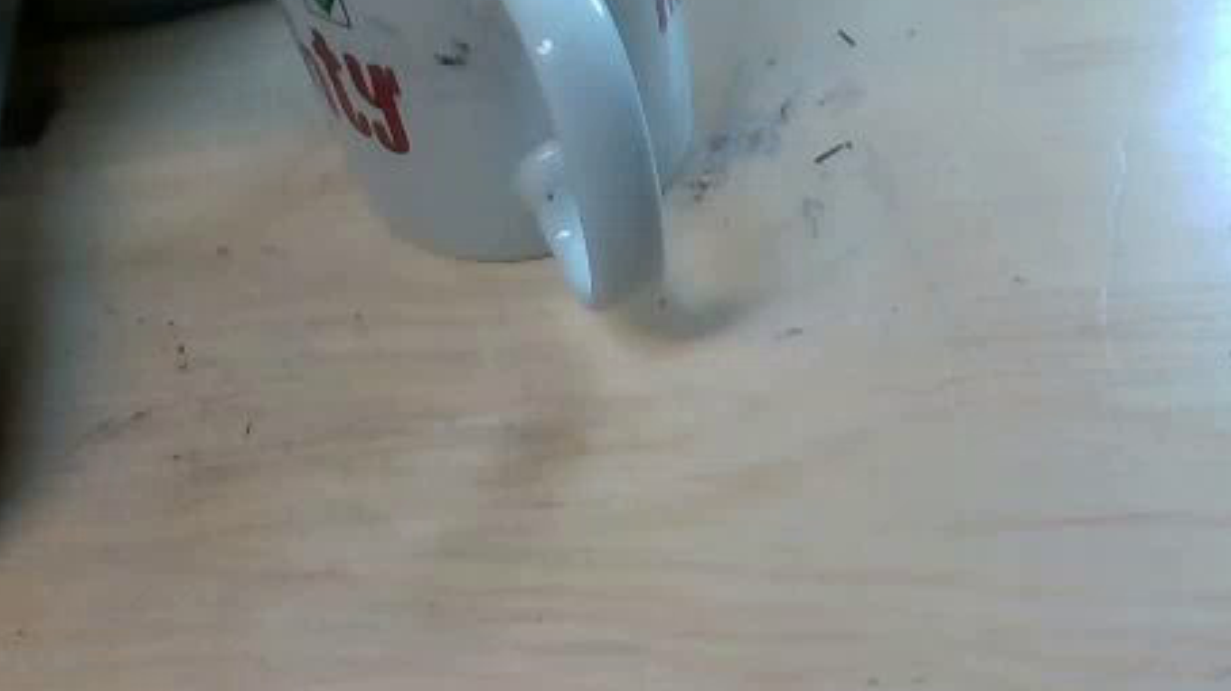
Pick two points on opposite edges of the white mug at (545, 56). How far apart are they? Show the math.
Physical size ≈ 8.4 cm
Edge pixels: (299, 56), (690, 56)
Size in the image = 690 - 299 = 391 px
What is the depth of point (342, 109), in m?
0.341
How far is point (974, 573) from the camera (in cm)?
31.3
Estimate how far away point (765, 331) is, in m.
0.351
